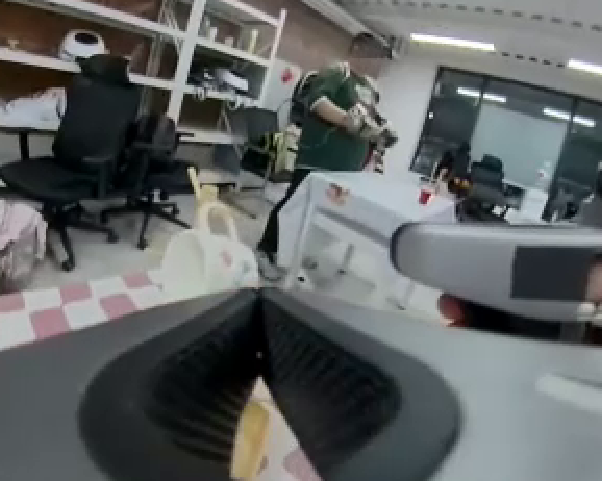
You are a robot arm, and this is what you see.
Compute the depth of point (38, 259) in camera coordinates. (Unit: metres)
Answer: Roughly 1.340 m from the viewpoint.
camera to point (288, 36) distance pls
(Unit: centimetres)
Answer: 335.0 cm or so.
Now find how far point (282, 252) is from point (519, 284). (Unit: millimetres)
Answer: About 1725 mm.
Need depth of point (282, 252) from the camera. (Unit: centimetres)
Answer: I'd say 182.6 cm.
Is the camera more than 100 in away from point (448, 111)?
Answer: Yep.
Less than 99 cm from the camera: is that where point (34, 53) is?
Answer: Nope.
